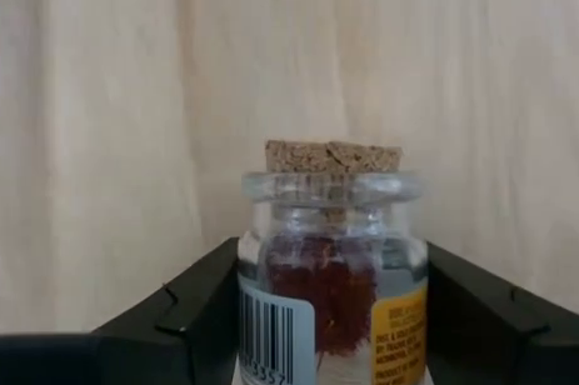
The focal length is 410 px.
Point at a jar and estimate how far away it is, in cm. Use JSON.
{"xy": [333, 275], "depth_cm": 7.2}
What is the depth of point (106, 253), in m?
0.128
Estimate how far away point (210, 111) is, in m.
0.129
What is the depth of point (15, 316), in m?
0.128
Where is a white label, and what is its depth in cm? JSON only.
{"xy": [276, 318], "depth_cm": 7.5}
